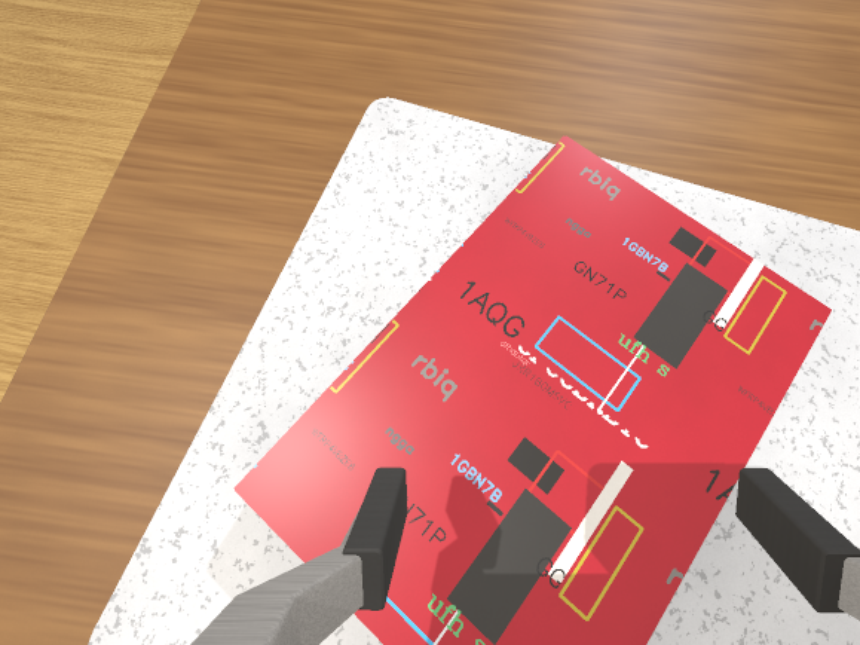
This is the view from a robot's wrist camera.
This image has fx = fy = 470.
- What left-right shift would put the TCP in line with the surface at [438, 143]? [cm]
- Left 4.4 cm
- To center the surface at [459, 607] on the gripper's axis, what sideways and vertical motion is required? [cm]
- Left 2.9 cm, down 5.4 cm
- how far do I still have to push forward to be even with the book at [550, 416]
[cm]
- About 5.2 cm
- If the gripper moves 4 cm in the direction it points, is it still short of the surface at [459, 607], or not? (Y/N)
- N
